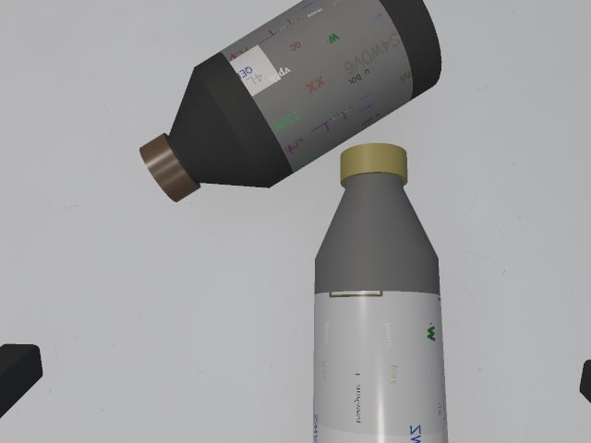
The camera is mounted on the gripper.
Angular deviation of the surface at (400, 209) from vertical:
51°
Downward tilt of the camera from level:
75°
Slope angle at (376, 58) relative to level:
38°
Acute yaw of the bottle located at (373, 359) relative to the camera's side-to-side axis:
89°
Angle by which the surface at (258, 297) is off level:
0°
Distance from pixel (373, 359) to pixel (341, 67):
0.114 m
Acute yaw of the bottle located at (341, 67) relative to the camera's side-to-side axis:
31°
